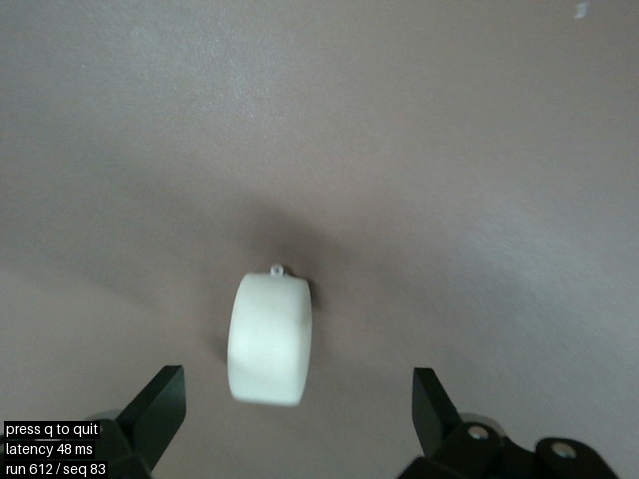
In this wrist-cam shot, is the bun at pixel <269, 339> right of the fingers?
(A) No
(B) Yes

A

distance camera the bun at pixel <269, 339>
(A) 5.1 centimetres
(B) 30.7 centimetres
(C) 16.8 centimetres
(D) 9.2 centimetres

C

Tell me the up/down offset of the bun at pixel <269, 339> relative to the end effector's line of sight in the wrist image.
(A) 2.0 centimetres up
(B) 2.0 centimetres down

A

